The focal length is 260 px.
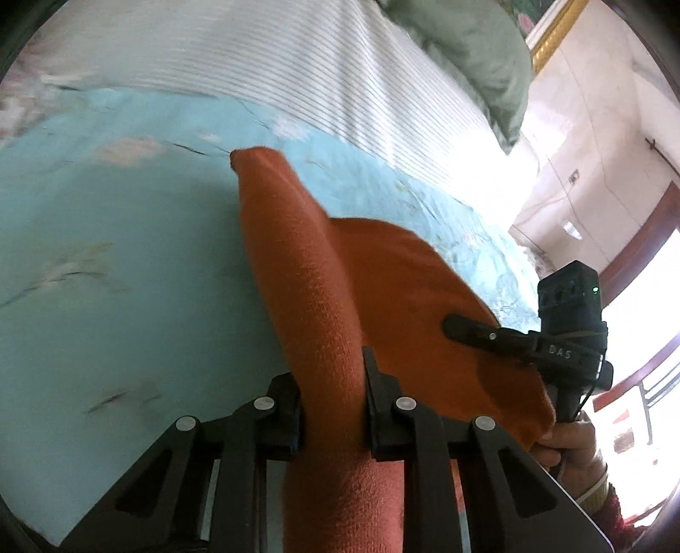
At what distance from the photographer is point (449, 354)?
0.174 m

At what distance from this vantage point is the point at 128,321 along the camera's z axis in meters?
0.130

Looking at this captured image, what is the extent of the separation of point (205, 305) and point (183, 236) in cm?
6.4

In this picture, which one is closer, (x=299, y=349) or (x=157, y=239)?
(x=299, y=349)

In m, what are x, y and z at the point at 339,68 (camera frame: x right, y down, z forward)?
(0.007, -0.328, 0.298)

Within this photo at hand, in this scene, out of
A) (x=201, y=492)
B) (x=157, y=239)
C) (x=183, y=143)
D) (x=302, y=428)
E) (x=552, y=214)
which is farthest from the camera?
(x=552, y=214)

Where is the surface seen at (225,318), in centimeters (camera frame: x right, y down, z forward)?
(-7.6, 2.3, 17.1)

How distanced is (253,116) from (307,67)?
114 mm

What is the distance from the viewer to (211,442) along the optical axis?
62mm

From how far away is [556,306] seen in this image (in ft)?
0.533

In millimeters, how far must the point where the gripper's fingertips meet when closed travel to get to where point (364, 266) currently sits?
104

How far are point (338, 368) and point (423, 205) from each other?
1.369ft

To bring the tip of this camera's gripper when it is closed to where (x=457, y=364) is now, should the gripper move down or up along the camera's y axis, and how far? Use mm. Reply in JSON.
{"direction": "down", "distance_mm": 22}

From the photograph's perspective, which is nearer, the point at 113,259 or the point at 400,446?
the point at 400,446

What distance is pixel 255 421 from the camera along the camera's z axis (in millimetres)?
67

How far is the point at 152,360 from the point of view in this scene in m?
0.128

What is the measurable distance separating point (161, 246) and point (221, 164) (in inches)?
5.04

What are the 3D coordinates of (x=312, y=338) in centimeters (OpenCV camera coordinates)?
(-0.8, 1.9, 9.5)

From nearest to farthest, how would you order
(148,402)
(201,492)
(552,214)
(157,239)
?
(201,492), (148,402), (157,239), (552,214)

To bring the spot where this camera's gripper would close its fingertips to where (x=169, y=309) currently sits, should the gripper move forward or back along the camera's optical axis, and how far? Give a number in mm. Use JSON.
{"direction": "forward", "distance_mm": 20}

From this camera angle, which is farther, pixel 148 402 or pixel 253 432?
pixel 148 402

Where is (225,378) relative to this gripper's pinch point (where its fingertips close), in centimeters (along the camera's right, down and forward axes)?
(-6.9, 2.4, 1.8)

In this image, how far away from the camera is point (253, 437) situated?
0.060 meters

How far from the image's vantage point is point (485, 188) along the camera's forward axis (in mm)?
573

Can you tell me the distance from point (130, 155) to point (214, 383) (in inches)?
9.57

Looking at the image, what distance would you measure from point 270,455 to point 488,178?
2.346ft

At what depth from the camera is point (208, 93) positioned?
0.917ft
